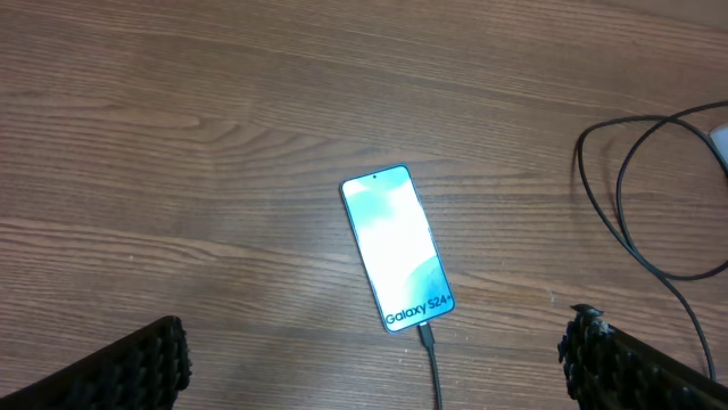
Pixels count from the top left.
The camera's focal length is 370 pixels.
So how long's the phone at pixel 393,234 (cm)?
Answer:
around 15.7 cm
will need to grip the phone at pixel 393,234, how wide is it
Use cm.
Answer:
around 7.4 cm
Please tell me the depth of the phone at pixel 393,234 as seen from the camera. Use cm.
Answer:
around 37.5 cm
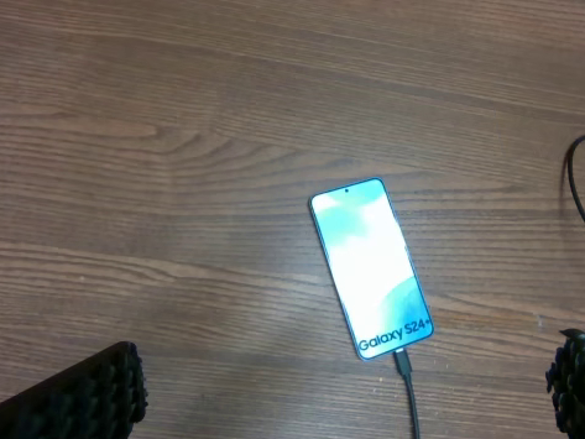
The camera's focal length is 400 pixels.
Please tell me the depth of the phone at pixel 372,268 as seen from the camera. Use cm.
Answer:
around 37.3 cm
